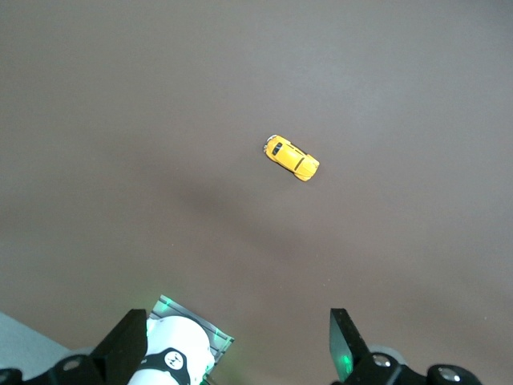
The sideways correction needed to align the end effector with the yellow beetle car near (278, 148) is 46 mm right.
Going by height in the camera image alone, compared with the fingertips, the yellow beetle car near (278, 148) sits higher.
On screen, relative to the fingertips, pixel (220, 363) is lower.
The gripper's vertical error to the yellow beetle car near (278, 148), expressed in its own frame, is 113 mm up.
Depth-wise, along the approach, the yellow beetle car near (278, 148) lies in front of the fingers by 420 mm.
